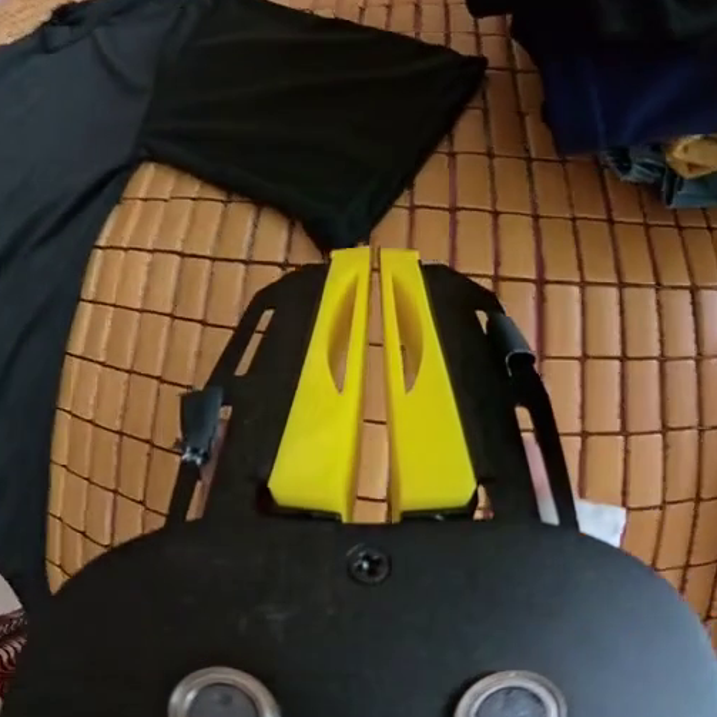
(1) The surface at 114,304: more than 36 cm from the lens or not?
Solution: no
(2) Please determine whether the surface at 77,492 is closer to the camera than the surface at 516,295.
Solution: no
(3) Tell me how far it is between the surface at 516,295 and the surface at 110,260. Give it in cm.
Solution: 26.9 cm
